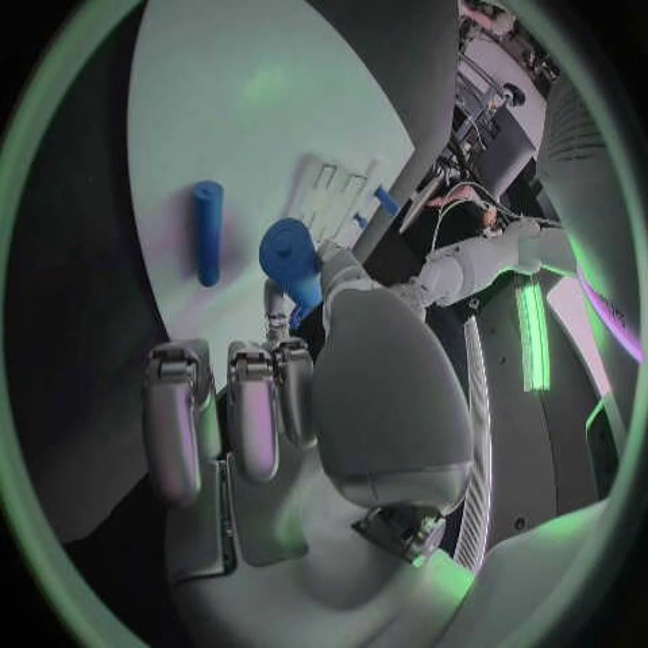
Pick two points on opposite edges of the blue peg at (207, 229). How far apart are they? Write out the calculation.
Actual size: about 4.9 cm
Opposite edges: (207, 181), (207, 286)
Size in pixels = 286 - 181 = 105 px
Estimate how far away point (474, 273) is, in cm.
34.4
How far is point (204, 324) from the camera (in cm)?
14.2
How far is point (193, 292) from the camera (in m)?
0.11
